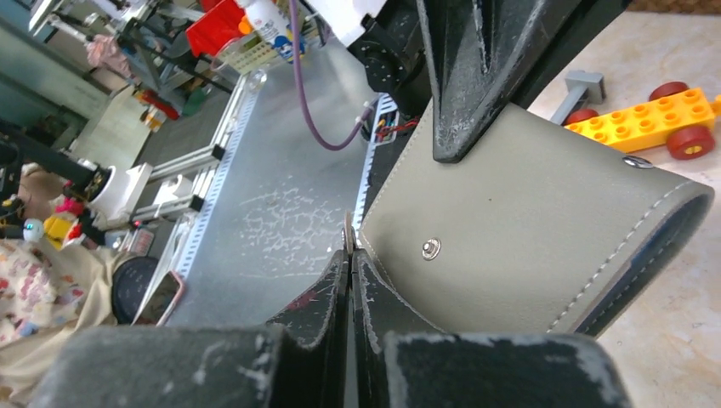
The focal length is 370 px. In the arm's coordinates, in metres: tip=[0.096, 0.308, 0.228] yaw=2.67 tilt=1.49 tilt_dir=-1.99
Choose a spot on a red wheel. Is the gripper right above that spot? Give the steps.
Red wheel: pixel (689, 144)
Where the gripper would land: (499, 359)
Gap right in the picture ≈ 0.177 m
Gap up in the picture ≈ 0.125 m
Picture right, in the arm's axes = (cos(yaw), sin(yaw)) = (cos(2.67), sin(2.67)) = (-0.891, 0.454)
Picture up, in the arm's axes = (-sin(yaw), cos(yaw)) = (-0.454, -0.891)
Move = gap right · picture right + gap up · picture up = 0.177 · (-0.891, 0.454) + 0.125 · (-0.454, -0.891) = (-0.214, -0.031) m
Target = tip + move = (0.096, 0.308) + (-0.214, -0.031) = (-0.118, 0.277) m
Distance to move = √((-0.214)² + (-0.031)²) = 0.216 m
Lined up (within 0.02 m)? 0.216 ≥ 0.02, so no
